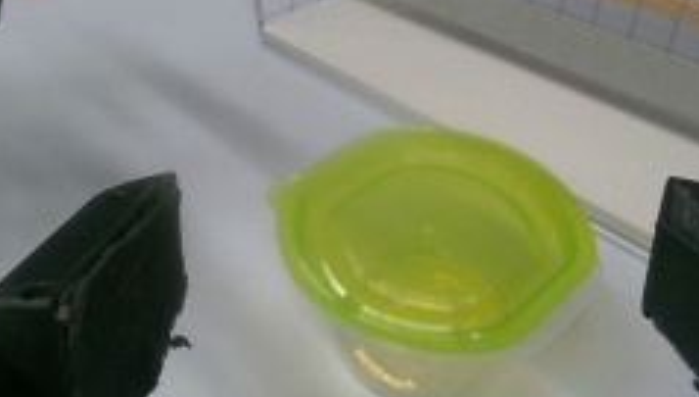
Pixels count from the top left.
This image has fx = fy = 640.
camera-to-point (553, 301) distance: 19.3 centimetres
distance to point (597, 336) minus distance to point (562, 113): -9.0 centimetres
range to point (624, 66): 38.2 centimetres
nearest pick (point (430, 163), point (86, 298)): point (86, 298)
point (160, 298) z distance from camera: 8.6 centimetres
